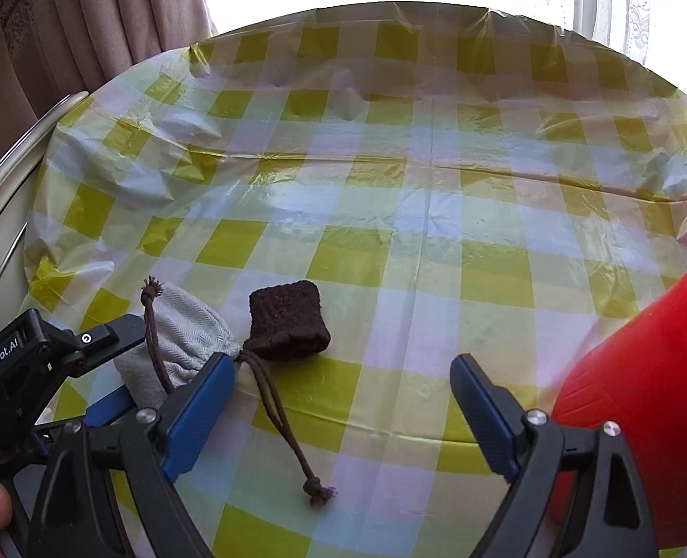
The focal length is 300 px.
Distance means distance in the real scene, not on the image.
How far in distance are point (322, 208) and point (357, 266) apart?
2.98 inches

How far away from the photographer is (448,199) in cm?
24.6

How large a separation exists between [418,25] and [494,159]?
0.224m

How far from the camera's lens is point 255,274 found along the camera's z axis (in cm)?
22.9

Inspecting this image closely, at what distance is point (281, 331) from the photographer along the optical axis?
0.163 m

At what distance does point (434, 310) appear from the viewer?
7.34 inches

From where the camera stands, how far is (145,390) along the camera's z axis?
133 millimetres

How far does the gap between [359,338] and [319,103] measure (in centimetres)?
31.3

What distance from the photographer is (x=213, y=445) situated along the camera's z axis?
0.152 meters

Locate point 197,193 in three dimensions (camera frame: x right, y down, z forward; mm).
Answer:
(-175, -102, 314)

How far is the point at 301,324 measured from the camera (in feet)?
0.554

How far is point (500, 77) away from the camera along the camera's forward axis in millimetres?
284

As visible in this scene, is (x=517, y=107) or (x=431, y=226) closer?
(x=431, y=226)

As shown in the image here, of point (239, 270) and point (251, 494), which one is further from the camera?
point (239, 270)

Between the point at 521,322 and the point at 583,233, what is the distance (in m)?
0.126

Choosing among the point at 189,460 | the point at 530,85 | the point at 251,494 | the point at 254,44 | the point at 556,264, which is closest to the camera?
the point at 189,460

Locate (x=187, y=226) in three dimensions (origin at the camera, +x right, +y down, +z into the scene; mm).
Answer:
(-168, -56, 282)

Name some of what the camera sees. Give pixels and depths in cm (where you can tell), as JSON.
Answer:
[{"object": "yellow-checked plastic cloth", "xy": [386, 206], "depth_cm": 25.1}, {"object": "pouch", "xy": [179, 331], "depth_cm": 14.9}, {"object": "cord", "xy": [286, 431]}]
